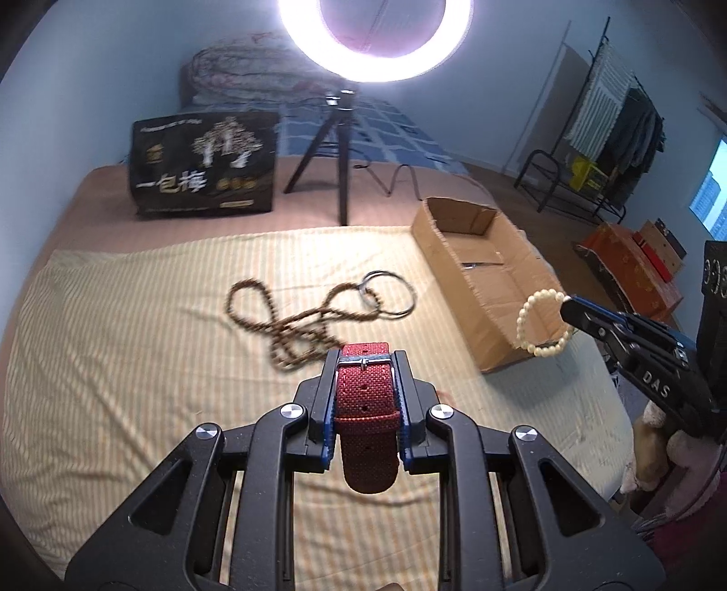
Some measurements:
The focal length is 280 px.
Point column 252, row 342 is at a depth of 0.256 m.
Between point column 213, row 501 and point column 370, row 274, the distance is 0.316 m.
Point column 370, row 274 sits 0.352 m from the camera.
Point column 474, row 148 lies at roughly 1.770 m from the camera.
